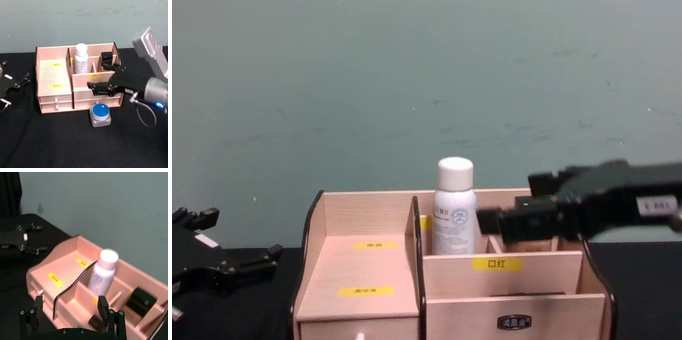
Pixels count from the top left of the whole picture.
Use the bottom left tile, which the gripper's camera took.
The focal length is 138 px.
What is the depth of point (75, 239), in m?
0.416
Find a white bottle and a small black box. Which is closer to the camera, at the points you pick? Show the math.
White bottle: at (102, 272), depth ~ 26.5 cm
Small black box: at (140, 300), depth ~ 24.1 cm
Comparison: 24.1 < 26.5
Answer: small black box
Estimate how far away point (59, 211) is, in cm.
70.6
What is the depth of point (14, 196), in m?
0.933
